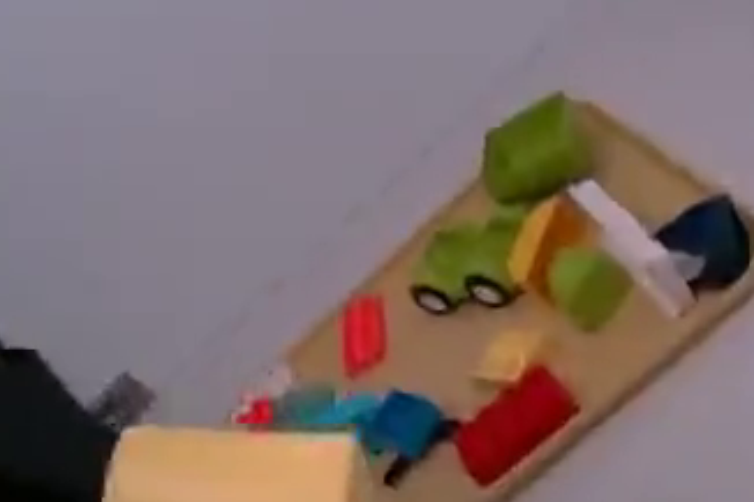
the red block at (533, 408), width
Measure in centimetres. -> 3.3 centimetres
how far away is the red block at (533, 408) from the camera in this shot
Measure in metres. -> 0.463 metres
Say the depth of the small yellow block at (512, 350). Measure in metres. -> 0.502 metres
